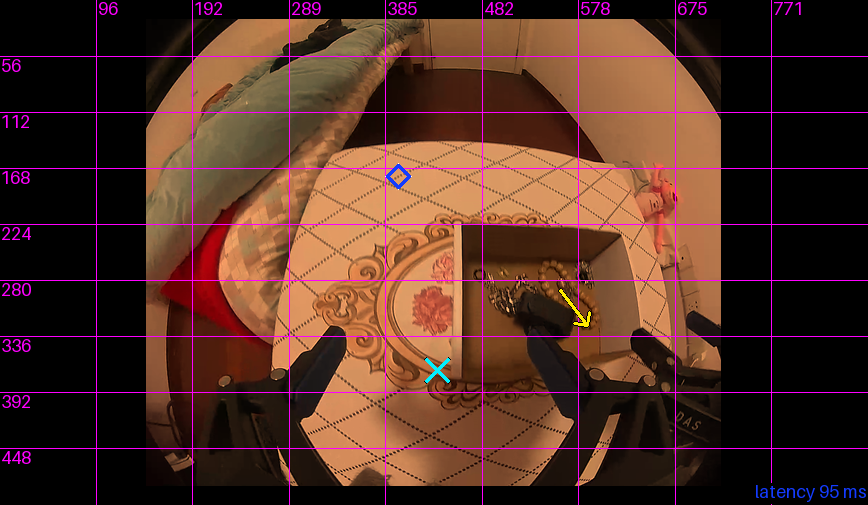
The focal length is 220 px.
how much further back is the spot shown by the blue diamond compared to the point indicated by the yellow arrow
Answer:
96 mm
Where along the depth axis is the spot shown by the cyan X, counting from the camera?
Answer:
192 mm
